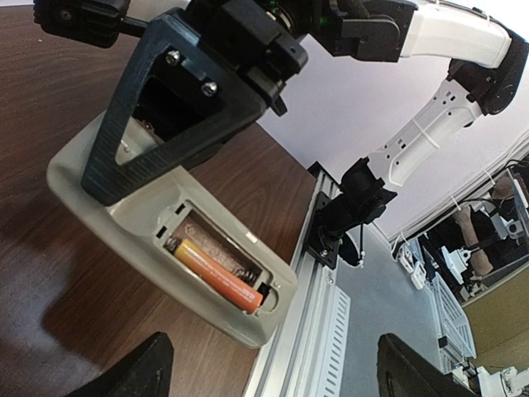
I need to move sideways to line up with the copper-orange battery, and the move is 2.6 cm left.
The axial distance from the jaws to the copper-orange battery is 2.7 cm.
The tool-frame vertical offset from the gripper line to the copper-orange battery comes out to 1.6 cm up.
